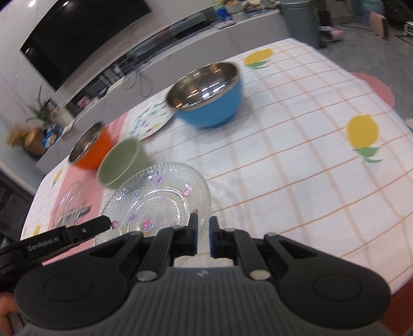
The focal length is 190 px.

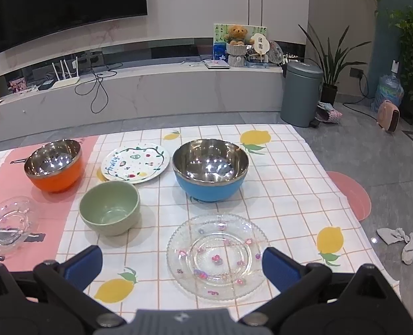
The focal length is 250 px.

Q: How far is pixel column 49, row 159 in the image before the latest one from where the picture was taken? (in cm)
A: Its depth is about 182.4 centimeters.
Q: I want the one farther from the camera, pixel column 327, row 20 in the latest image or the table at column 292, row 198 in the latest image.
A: I think pixel column 327, row 20 in the latest image.
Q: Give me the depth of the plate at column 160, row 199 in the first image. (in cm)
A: Close to 18.3 centimeters.
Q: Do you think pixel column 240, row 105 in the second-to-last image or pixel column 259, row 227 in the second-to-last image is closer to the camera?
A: Pixel column 259, row 227 in the second-to-last image is in front.
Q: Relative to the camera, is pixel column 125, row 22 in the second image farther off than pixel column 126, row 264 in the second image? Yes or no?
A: yes
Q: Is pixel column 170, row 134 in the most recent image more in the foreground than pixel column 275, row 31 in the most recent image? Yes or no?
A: yes
